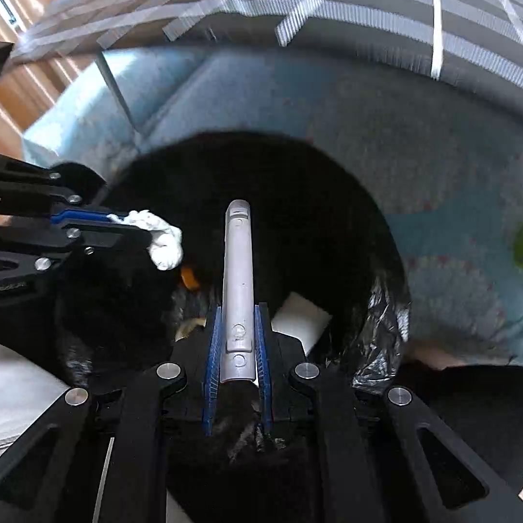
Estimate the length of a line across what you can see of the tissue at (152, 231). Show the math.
Actual size ≈ 4.2 cm
Opposite edges: (132, 210), (181, 261)
Size in pixels = √((181 − 132)² + (261 − 210)²) = 71 px
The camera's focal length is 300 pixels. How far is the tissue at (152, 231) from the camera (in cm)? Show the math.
Depth = focal length × actual size ÷ size in pixels = 300 × 4.2 ÷ 71 = 17.7 cm
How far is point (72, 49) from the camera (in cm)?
12.3
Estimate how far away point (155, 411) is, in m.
0.062
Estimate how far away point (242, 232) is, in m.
0.148
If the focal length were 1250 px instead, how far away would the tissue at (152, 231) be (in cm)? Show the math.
Depth = focal length × actual size ÷ size in pixels = 1250 × 4.2 ÷ 71 = 73.9 cm
